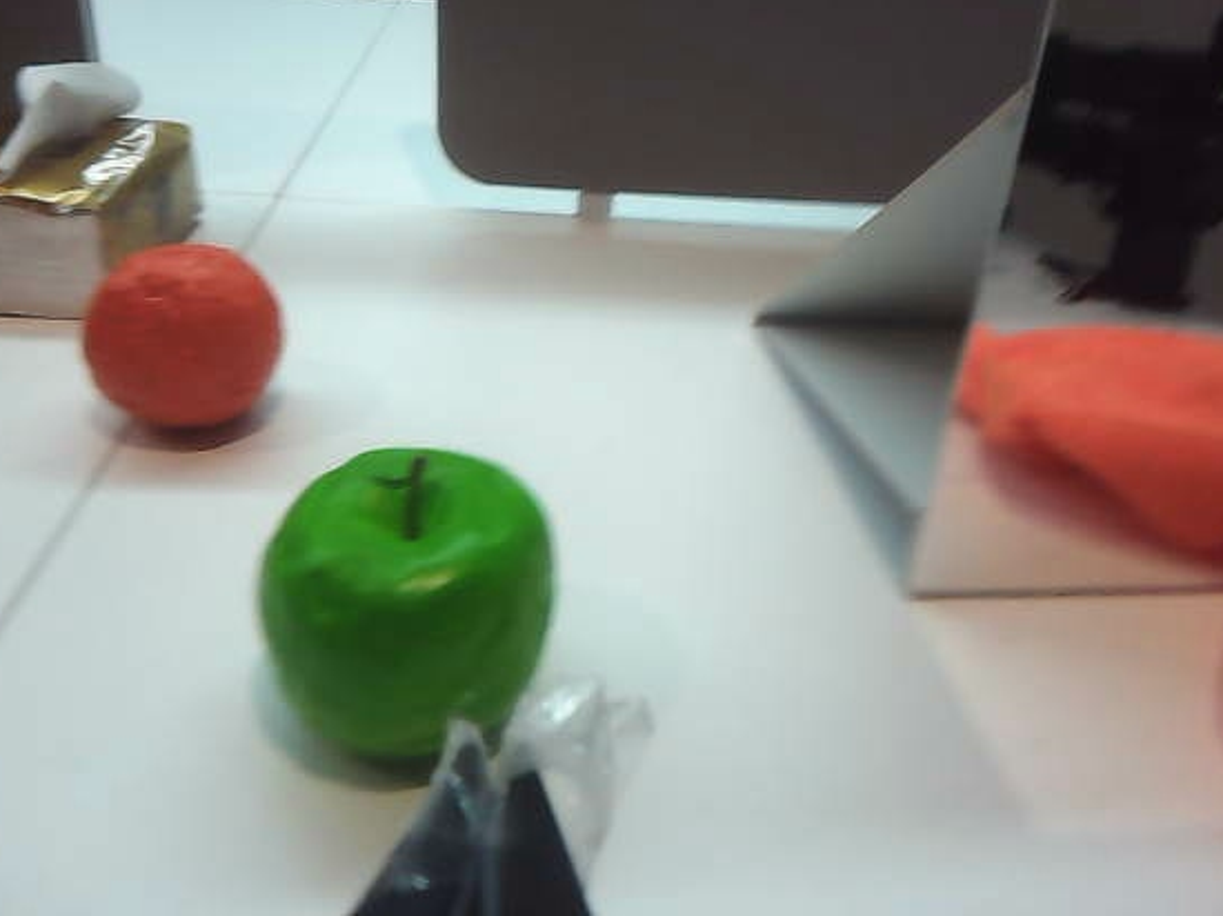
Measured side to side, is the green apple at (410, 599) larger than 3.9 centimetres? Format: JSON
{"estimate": true}

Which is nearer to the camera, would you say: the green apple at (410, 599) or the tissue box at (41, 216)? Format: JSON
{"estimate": "green apple"}

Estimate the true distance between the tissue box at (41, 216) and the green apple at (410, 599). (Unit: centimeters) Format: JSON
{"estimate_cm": 32.2}

